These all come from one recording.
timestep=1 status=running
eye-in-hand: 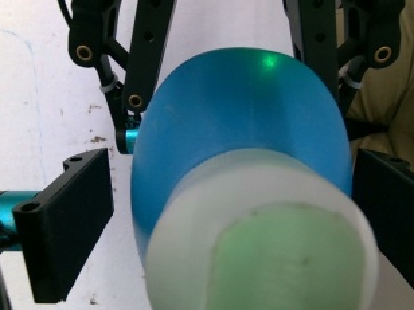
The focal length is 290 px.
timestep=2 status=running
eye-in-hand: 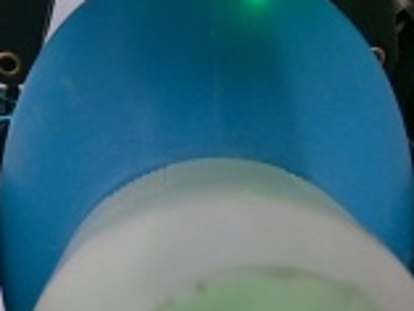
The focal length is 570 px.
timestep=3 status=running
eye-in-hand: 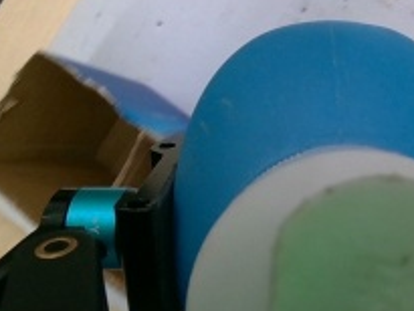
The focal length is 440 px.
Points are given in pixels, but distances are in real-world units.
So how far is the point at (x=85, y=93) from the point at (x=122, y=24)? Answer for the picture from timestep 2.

Approximately 11 millimeters.

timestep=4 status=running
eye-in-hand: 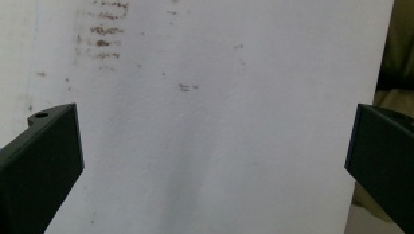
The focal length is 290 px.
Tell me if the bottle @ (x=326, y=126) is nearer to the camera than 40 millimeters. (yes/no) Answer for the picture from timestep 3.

No

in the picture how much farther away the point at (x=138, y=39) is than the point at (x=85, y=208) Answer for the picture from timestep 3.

Something like 381 millimeters.

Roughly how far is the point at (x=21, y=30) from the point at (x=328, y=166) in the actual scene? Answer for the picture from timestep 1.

The distance is about 341 millimeters.

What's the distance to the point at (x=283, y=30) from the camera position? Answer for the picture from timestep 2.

Maybe 78 millimeters.

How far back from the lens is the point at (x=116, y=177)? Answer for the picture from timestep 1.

Approximately 308 millimeters.

